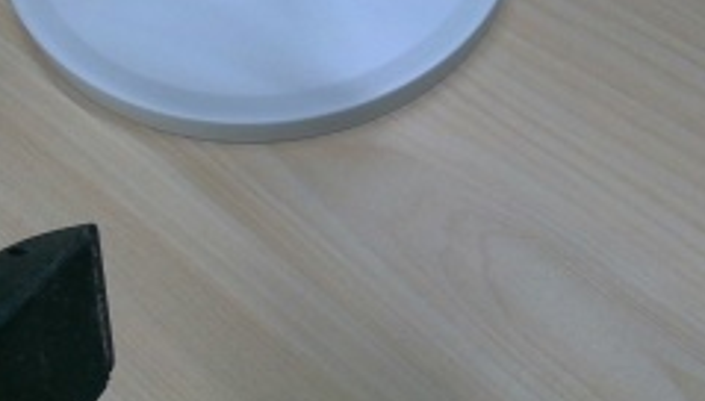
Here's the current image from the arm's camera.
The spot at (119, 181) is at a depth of 22 cm.
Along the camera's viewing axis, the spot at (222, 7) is 24 cm out.
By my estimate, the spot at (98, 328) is 9 cm from the camera.
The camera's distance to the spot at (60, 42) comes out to 23 cm.
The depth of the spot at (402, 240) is 21 cm.
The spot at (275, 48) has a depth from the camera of 23 cm.
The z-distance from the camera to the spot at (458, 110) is 24 cm.
